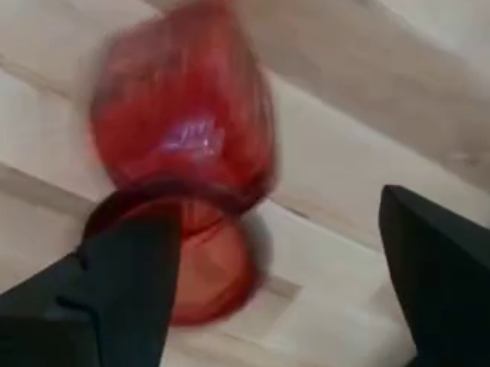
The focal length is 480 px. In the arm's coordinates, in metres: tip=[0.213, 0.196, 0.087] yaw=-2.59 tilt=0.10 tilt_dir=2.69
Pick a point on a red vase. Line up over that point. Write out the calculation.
Red vase: pixel (184, 141)
Where the gripper would land: (250, 68)
Gap right in the picture ≈ -0.023 m
Gap up in the picture ≈ 0.008 m, after correcting for the viewing angle (in raw pixels, the point is below the landing spot)
Picture right, in the arm's axes = (cos(yaw), sin(yaw)) = (cos(-2.59), sin(-2.59)) = (-0.852, -0.524)
Picture up, in the arm's axes = (-sin(yaw), cos(yaw)) = (0.524, -0.852)
Move = gap right × picture right + gap up × picture up = -0.023 × (-0.852, -0.524) + 0.008 × (0.524, -0.852) = (0.024, 0.005) m
New position = tip + move = (0.213, 0.196) + (0.024, 0.005) = (0.237, 0.201) m
Distance to move = √(0.024² + 0.005²) = 0.025 m
Lined up already (within 0.02 m)? 0.025 ≥ 0.02, so no
